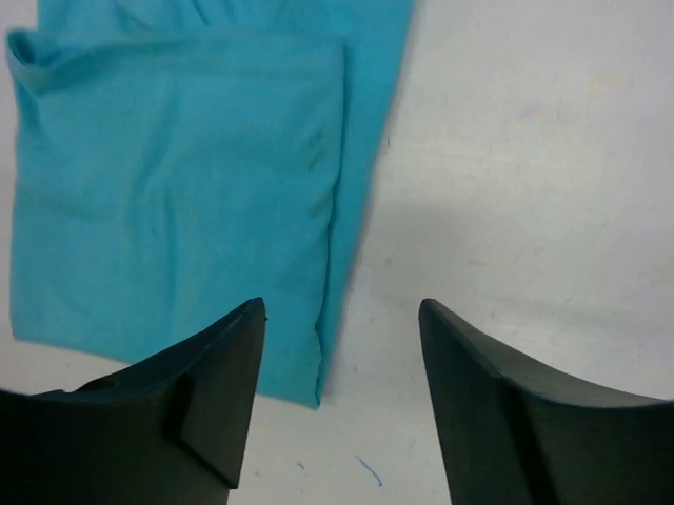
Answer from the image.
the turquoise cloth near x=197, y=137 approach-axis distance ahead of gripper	122 millimeters
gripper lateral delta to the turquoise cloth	left 83 millimeters
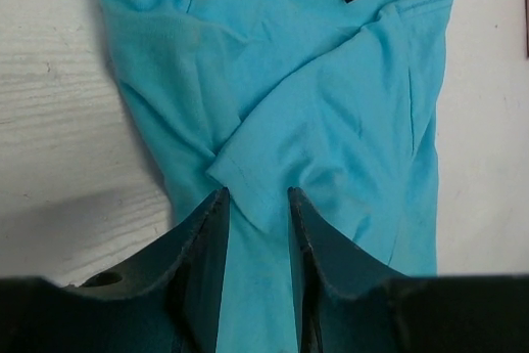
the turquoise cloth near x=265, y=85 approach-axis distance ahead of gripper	76 millimeters
